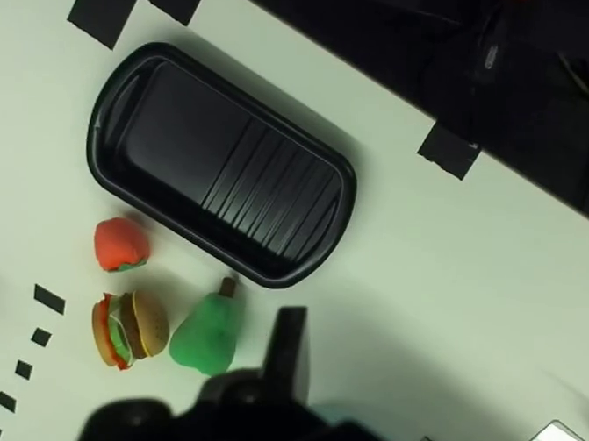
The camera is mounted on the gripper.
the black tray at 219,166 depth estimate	65 cm
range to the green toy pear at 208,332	64 cm
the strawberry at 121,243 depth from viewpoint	66 cm
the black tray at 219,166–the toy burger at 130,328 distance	19 cm
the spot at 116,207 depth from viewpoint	69 cm
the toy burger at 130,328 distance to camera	66 cm
